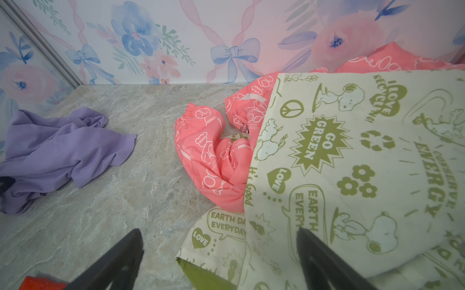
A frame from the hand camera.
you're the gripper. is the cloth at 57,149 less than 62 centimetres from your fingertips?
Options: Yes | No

Yes

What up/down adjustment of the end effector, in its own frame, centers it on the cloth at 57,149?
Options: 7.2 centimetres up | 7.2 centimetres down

7.2 centimetres down

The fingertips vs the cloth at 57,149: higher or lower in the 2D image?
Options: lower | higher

lower

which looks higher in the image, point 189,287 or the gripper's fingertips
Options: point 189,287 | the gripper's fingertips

the gripper's fingertips

